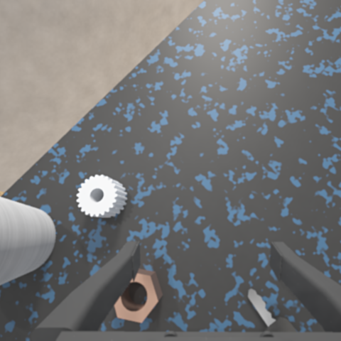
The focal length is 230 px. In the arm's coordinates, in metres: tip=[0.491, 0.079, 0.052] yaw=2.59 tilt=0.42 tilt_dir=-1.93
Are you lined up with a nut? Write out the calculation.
Nut: pixel (134, 308)
Going straight down, the gripper lands at: (206, 249)
Gap right in the picture ≈ -0.055 m
Gap up in the picture ≈ -0.043 m
Picture right, in the arm's axes = (cos(yaw), sin(yaw)) = (cos(2.59), sin(2.59)) = (-0.852, 0.524)
Picture up, in the arm's axes = (-sin(yaw), cos(yaw)) = (-0.524, -0.852)
Move = gap right · picture right + gap up · picture up = -0.055 · (-0.852, 0.524) + (-0.043) · (-0.524, -0.852) = (0.069, 0.008) m
Target = tip + move = (0.491, 0.079) + (0.069, 0.008) = (0.560, 0.087) m
Distance to move = √(0.069² + 0.008²) = 0.069 m
Lined up (within 0.02 m)? 0.069 ≥ 0.02, so no
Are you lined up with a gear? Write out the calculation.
Gear: pixel (96, 195)
Going straight down, the gripper lands at: (206, 249)
Gap right in the picture ≈ -0.094 m
Gap up in the picture ≈ 0.044 m
Picture right, in the arm's axes = (cos(yaw), sin(yaw)) = (cos(2.59), sin(2.59)) = (-0.852, 0.524)
Picture up, in the arm's axes = (-sin(yaw), cos(yaw)) = (-0.524, -0.852)
Move = gap right · picture right + gap up · picture up = -0.094 · (-0.852, 0.524) + 0.044 · (-0.524, -0.852) = (0.057, -0.087) m
Target = tip + move = (0.491, 0.079) + (0.057, -0.087) = (0.548, -0.008) m
Distance to move = √(0.057² + (-0.087)²) = 0.104 m
Lined up (within 0.02 m)? 0.104 ≥ 0.02, so no
